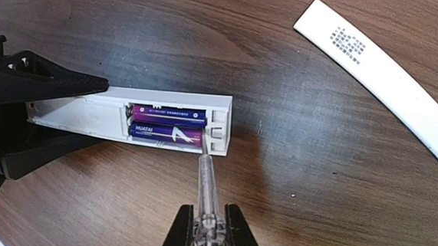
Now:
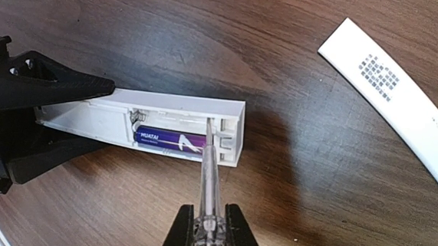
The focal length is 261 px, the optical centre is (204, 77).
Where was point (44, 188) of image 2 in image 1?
[41, 182]
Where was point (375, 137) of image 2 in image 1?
[351, 96]
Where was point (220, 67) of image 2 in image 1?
[209, 47]
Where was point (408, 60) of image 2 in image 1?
[372, 31]
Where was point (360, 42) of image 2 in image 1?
[329, 17]
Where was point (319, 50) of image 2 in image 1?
[294, 26]
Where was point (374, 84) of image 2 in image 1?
[344, 51]
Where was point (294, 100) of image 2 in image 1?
[277, 70]
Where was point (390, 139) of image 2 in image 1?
[364, 97]
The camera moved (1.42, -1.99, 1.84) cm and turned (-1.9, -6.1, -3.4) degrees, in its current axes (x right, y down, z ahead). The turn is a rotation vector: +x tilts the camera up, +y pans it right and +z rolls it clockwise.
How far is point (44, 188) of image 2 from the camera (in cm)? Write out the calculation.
Match in image 1: (41, 182)
Lens distortion: too large to triangulate
Depth by eye ~ 18.8 cm
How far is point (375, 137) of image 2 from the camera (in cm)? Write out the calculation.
Match in image 1: (351, 96)
Lens distortion: too large to triangulate
Depth by eye ~ 12.1 cm
